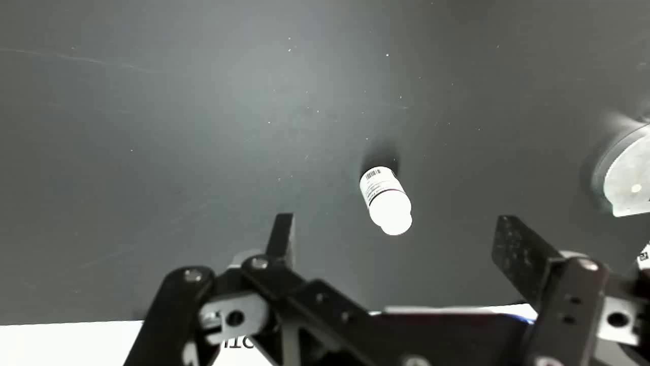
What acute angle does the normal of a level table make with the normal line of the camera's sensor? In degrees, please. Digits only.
33
